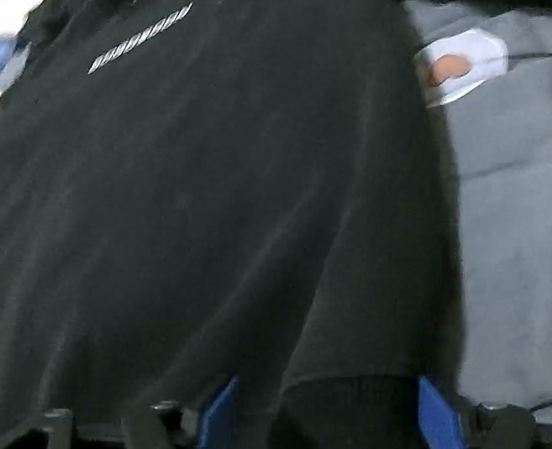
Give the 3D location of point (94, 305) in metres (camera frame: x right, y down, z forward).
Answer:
(-0.096, 0.040, 0.242)

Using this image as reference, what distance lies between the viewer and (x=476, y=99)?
0.720ft

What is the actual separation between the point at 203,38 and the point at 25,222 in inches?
7.78

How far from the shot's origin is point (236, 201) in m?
0.240

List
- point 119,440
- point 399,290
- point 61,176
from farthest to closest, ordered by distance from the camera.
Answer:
point 61,176 → point 399,290 → point 119,440

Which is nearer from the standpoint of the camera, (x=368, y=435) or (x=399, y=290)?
(x=368, y=435)

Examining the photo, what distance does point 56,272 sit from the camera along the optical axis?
281 mm

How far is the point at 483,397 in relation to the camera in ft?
0.473

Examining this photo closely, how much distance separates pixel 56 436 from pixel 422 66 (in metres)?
0.249

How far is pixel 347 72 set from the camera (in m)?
0.249

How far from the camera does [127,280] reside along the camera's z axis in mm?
244

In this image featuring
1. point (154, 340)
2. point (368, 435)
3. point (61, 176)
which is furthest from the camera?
point (61, 176)

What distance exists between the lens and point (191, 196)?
0.258 m

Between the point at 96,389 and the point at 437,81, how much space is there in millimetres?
224

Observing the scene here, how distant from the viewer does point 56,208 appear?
329mm

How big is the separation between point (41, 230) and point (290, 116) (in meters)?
0.197

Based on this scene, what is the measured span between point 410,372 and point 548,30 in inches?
8.09

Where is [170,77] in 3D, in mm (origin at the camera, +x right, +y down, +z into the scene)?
(-82, -113, 357)

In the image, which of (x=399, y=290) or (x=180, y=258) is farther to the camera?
(x=180, y=258)

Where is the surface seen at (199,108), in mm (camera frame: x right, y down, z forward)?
(-50, -74, 304)

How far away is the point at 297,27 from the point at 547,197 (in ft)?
0.636

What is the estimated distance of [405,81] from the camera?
223 millimetres

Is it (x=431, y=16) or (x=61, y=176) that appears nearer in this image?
(x=431, y=16)
